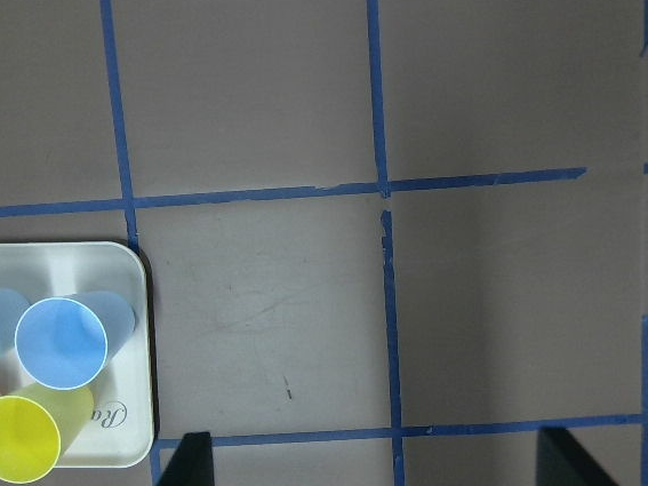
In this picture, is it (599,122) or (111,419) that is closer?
(599,122)

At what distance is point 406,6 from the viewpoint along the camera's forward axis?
46.8cm

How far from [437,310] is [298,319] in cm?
13.2

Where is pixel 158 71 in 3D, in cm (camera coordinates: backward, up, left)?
(-48.4, 15.6, 15.0)

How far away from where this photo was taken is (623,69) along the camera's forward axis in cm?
46.7

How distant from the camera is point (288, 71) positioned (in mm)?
479

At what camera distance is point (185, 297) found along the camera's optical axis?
507mm

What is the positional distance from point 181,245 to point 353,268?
0.164 m

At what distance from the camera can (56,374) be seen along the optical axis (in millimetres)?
450

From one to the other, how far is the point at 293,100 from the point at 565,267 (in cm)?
29.5

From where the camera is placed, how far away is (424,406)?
510 mm

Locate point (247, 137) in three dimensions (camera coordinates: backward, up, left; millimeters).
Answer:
(-487, 96, 70)

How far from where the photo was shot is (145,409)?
0.520m

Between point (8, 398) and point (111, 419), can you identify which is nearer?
point (8, 398)

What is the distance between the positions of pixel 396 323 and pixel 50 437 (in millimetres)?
336

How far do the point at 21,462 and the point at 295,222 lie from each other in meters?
0.323

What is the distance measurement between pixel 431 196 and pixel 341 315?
0.140 meters

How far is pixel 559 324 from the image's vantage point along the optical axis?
496 millimetres

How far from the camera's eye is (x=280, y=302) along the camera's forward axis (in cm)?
50.4

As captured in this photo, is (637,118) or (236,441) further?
(236,441)

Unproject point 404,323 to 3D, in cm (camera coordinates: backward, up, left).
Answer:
(-50.1, -7.6, -7.6)
